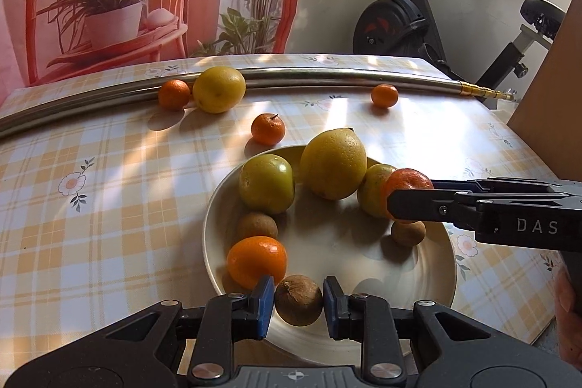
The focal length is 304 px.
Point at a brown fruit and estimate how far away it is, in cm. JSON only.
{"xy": [299, 300], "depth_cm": 13.4}
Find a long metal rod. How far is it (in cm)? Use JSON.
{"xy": [343, 77], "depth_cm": 40.9}
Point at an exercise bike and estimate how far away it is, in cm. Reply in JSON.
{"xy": [424, 18], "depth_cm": 97.8}
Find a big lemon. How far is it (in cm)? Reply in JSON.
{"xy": [333, 164], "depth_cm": 23.5}
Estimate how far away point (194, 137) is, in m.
0.297
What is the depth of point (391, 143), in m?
0.354
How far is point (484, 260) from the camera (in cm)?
25.9
